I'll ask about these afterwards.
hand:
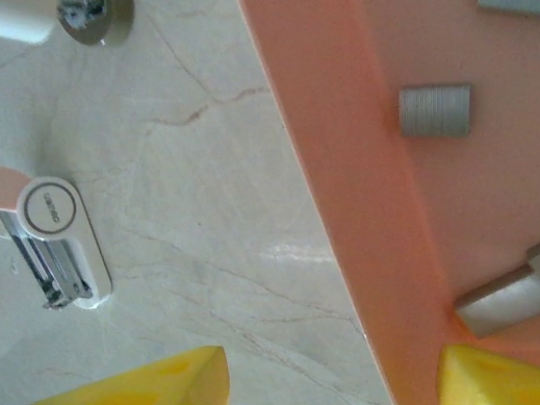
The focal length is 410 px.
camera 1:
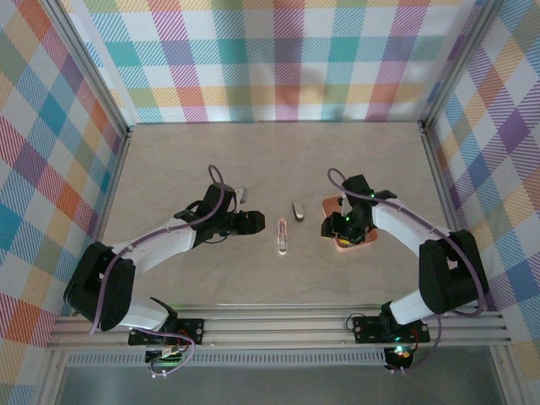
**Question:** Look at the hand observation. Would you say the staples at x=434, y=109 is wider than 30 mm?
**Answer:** No.

